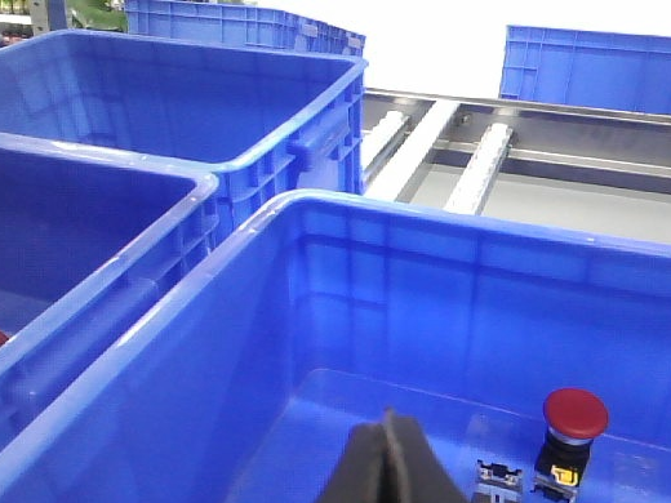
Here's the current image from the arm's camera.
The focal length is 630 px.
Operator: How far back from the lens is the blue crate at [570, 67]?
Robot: Roughly 109.2 cm.
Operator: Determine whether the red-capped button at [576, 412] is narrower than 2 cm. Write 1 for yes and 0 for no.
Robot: 0
